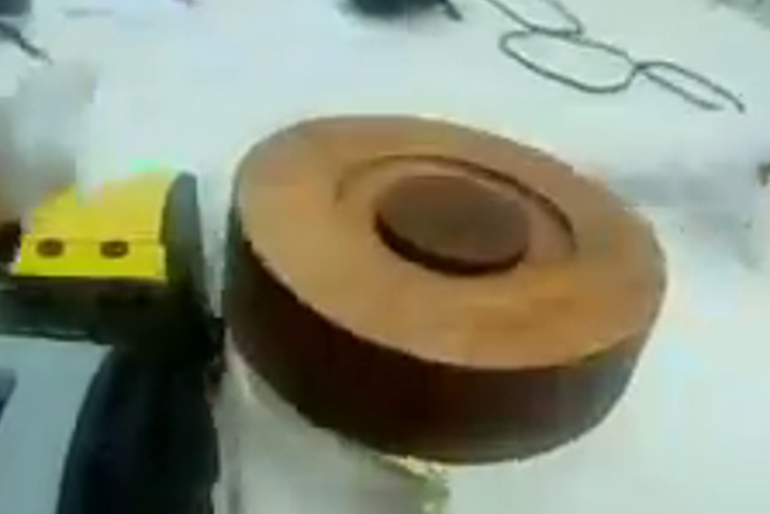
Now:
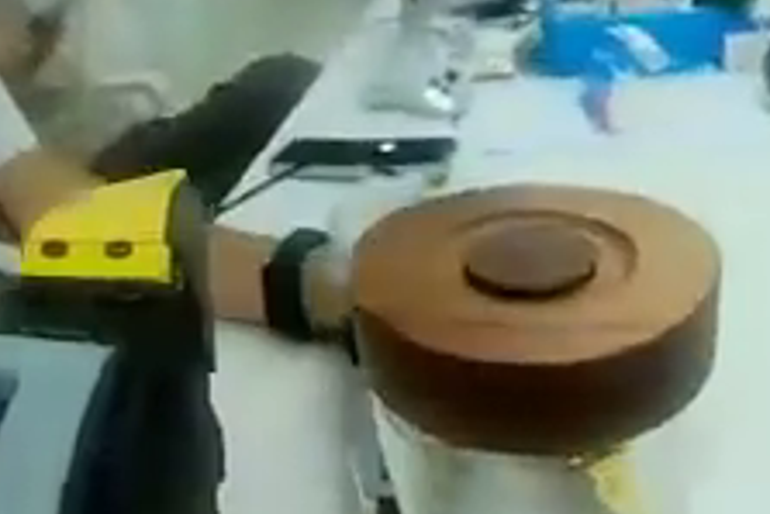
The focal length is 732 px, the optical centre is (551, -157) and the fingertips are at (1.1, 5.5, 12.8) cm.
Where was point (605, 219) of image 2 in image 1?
[517, 176]
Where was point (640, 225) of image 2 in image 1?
[555, 188]
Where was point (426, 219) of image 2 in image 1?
[312, 155]
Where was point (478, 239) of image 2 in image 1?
[387, 190]
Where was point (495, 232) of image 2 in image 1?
[403, 182]
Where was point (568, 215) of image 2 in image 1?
[474, 166]
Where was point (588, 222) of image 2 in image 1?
[501, 178]
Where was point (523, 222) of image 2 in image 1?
[427, 170]
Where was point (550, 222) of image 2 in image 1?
[459, 174]
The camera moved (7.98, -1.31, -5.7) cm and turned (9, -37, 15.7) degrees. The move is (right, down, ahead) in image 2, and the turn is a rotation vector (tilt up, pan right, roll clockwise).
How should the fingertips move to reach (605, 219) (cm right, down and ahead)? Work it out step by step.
In image 1: (517, 176)
Lens distortion: noticeable, but triangulation still works here
With the camera's turn undone = (517, 176) rotated by (-9, 37, -15.7) degrees = (1240, 364)
Shift in x = 1240 − 605 = 635 px
Pixels from centre = 1240 − 551 = 689 px
Depth = (focal length × move right − pixels from centre × move ahead) / shift = (732 × 7.98 − 689 × (-5.7)) / 635 = (5841.36 − (-3927.3)) / 635 = 9768.66 / 635 = 15.4 cm
Right of the camera ≈ 1.3 cm
Down from the camera ≈ 8.8 cm
Offset = (right, down, depth) − fingertips = (1.3, 8.8, 15.4) − (1.1, 5.5, 12.8) = (0.2, 3.3, 2.6) cm
Between the fingers? no
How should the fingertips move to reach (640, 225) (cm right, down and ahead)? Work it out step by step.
In image 1: (555, 188)
Lens distortion: noticeable, but triangulation still works here
With the camera's turn undone = (555, 188) rotated by (-9, 37, -15.7) degrees = (1320, 390)
Shift in x = 1320 − 640 = 680 px
Pixels from centre = 1320 − 551 = 769 px
Depth = (focal length × move right − pixels from centre × move ahead) / shift = (732 × 7.98 − 769 × (-5.7)) / 680 = (5841.36 − (-4383.3)) / 680 = 10224.66 / 680 = 15.0 cm
Right of the camera ≈ 2.0 cm
Down from the camera ≈ 8.7 cm
Offset = (right, down, depth) − fingertips = (2.0, 8.7, 15.0) − (1.1, 5.5, 12.8) = (0.9, 3.2, 2.2) cm
Between the fingers? no
